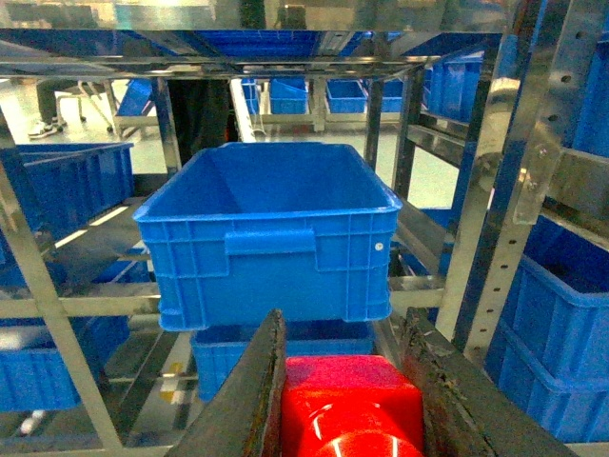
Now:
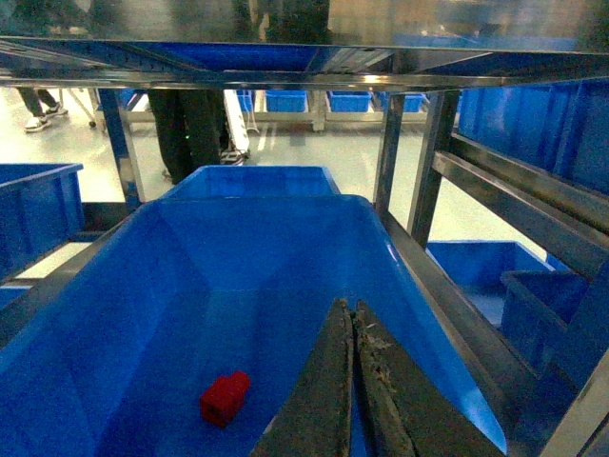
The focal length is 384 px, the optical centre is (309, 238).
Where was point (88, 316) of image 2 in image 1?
[183, 195]
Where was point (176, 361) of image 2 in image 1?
hidden
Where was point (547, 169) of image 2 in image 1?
hidden
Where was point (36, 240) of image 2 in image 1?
[105, 195]
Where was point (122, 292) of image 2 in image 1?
[195, 194]
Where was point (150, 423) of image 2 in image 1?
hidden
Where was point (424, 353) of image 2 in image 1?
[375, 194]
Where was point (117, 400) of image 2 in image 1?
hidden
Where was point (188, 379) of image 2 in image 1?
hidden
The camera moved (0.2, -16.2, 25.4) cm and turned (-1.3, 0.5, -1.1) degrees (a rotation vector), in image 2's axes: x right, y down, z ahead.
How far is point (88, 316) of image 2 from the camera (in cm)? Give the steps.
Same point in image 1: (183, 195)
Lens distortion: small
With the camera's turn undone = (183, 195) rotated by (1.3, -0.5, 1.1) degrees = (180, 184)
Disparity in y = 184 - 316 = -132 px
Pixels from centre = 184 - 238 = -54 px
Depth = (focal length * move down - pixels from centre * move ahead) / disparity = (384 * (-16.2) - (-54) * 25.4) / (-132) = (-6220.8 - (-1371.6)) / (-132) = -4849.2 / (-132) = 36.7 cm
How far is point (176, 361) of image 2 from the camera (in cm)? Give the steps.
Same point in image 1: hidden, so can't triangulate
Estimated depth ~ 49.2 cm
